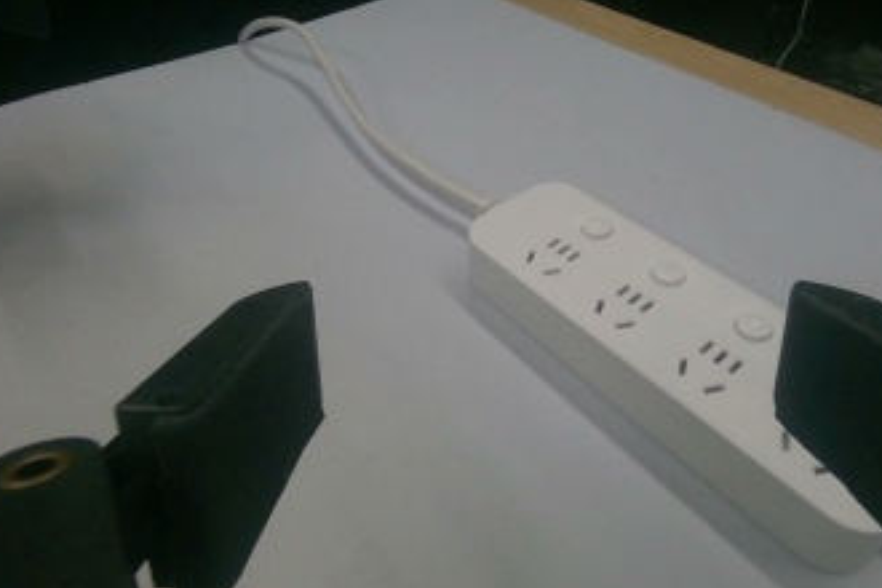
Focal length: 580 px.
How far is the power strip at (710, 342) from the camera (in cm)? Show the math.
Actual size ≈ 7.1 cm
Edges: (643, 425), (750, 295)
Size in pixels = √((750 - 643)² + (425 - 295)²) = 168 px
Distance = focal length · actual size / size in pixels = 580 · 7.1 / 168 = 24.5 cm
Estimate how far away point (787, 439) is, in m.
0.194
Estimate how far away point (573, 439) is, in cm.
23.3
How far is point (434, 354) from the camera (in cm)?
26.6
